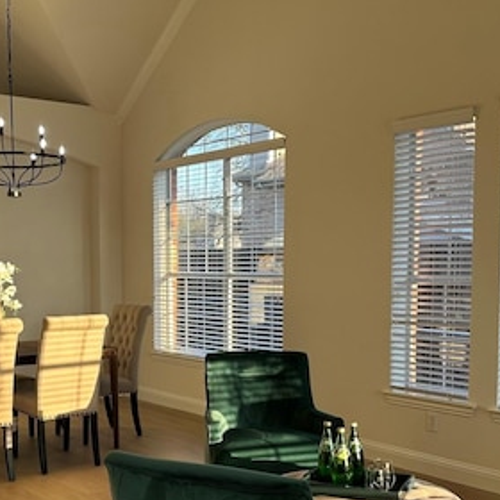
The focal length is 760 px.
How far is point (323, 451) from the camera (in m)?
3.36
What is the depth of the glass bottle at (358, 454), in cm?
334.2
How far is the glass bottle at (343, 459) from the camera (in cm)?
331.8
